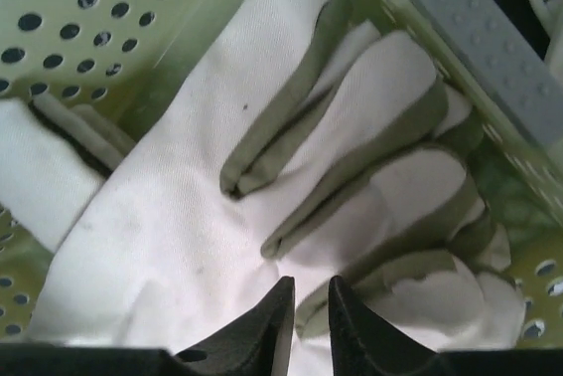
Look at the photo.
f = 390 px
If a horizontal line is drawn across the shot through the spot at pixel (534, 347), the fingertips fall above it.
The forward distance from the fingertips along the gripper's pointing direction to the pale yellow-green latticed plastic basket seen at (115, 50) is 3.3 inches.
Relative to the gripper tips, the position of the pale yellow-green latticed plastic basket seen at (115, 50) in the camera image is higher.
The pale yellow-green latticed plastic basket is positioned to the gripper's left.
